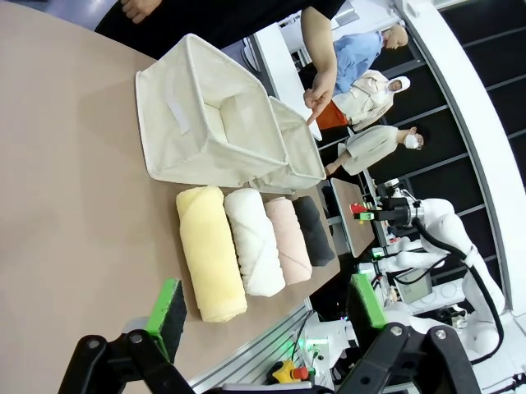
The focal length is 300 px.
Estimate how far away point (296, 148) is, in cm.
95.2
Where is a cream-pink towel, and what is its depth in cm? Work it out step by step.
Position in the image: (297, 267)
Endpoints: (277, 199), (300, 281)
Size in the image = √((300 − 277)² + (281 − 199)²) = 85 px
Actual size ≈ 20.6 cm
Depth = focal length × actual size / size in the image = 300 × 20.6 / 85 = 72.7 cm
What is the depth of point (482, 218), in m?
3.505
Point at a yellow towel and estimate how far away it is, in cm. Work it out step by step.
Position in the image: (205, 230)
Endpoints: (195, 188), (225, 321)
Size in the image = √((225 − 195)² + (321 − 188)²) = 136 px
Actual size ≈ 21.0 cm
Depth = focal length × actual size / size in the image = 300 × 21.0 / 136 = 46.3 cm
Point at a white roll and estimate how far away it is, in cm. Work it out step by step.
Position in the image: (252, 230)
Endpoints: (242, 190), (268, 296)
Size in the image = √((268 − 242)² + (296 − 190)²) = 109 px
Actual size ≈ 20.8 cm
Depth = focal length × actual size / size in the image = 300 × 20.8 / 109 = 57.2 cm
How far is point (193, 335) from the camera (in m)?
0.415
